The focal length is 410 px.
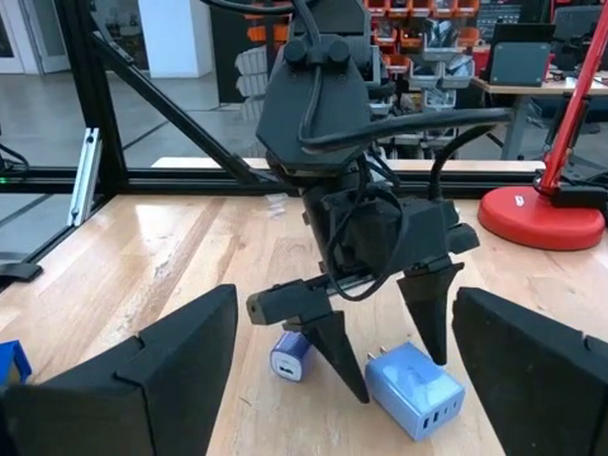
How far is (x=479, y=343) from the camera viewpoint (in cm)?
9.1

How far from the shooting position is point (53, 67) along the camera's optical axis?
202.29 inches

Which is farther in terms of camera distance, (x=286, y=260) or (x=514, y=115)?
(x=514, y=115)

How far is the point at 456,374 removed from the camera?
0.326 m

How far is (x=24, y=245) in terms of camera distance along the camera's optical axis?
2168 mm

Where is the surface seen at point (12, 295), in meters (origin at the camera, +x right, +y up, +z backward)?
(-0.305, -0.071, -0.422)

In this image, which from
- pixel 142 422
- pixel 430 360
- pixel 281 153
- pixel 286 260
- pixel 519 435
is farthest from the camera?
pixel 286 260

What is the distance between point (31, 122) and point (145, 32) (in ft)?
6.275

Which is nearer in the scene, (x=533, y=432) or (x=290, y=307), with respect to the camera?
(x=533, y=432)

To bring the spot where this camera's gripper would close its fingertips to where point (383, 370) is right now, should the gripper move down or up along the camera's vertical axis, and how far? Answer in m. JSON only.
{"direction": "down", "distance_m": 0.085}

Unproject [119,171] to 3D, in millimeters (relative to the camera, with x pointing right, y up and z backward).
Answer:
(-289, 88, -638)

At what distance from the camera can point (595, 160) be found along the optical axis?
9.764 ft

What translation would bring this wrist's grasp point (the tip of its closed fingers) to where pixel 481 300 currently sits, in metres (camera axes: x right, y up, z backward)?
(0.030, 0.003, 0.017)

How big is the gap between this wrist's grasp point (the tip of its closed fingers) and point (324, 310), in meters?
0.172

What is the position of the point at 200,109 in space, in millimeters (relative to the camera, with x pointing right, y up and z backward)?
(-1027, 1178, -4069)

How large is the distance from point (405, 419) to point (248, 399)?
0.376 feet

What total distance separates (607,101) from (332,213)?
3.010m

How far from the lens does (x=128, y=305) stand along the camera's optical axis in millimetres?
405

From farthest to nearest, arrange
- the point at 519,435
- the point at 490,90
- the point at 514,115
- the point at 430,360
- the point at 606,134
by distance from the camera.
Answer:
the point at 606,134 > the point at 514,115 > the point at 490,90 > the point at 430,360 > the point at 519,435

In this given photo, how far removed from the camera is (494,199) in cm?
54.9

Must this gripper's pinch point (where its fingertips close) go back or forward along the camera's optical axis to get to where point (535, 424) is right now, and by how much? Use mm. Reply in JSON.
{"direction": "back", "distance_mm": 35}

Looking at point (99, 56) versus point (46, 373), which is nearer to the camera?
point (46, 373)

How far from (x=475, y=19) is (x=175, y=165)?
1824mm

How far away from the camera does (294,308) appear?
0.268 metres

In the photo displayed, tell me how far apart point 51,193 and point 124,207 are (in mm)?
157

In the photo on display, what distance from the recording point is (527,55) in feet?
6.115

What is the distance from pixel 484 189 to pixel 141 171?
21.56 inches
